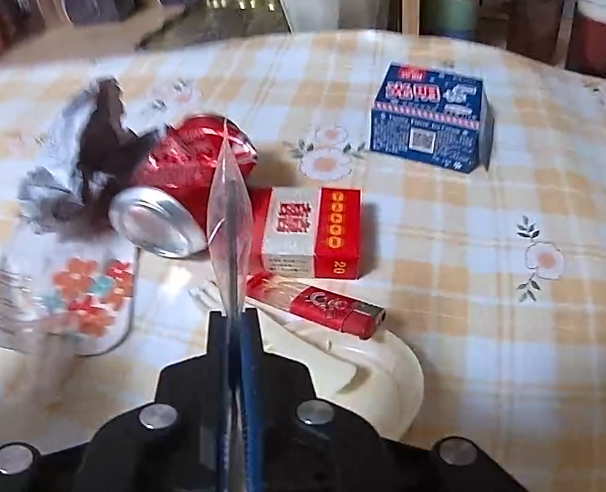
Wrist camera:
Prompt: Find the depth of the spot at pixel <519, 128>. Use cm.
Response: 36.3 cm.

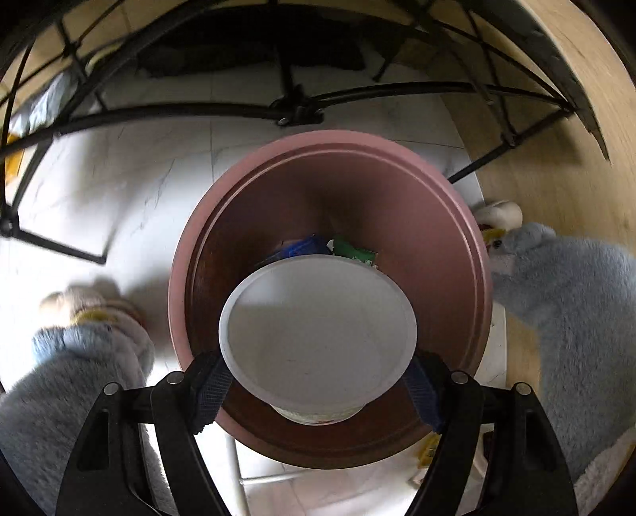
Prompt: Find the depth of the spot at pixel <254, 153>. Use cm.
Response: 15.3 cm.

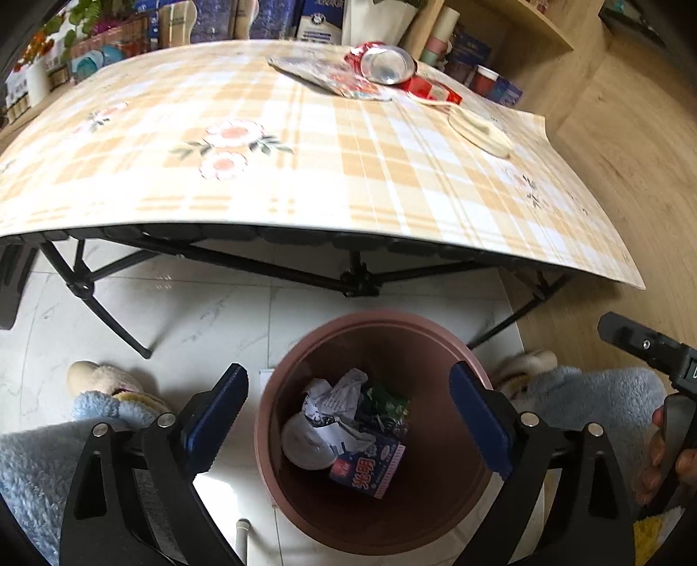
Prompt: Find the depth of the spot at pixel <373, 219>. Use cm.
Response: 12.7 cm.

